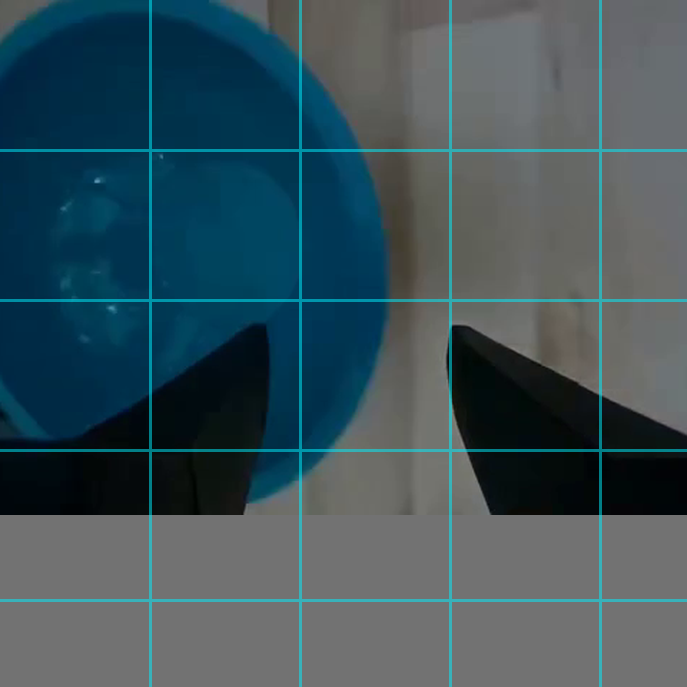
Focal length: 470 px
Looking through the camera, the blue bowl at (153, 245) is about 18 centimetres away.
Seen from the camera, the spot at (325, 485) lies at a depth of 20 centimetres.
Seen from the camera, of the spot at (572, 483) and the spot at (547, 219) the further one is the spot at (547, 219).
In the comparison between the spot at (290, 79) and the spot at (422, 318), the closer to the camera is the spot at (290, 79).
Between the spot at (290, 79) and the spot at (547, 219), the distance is 10 centimetres.
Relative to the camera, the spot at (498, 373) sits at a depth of 8 centimetres.
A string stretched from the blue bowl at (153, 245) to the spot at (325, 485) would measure 12 centimetres.
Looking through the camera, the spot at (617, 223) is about 15 centimetres away.
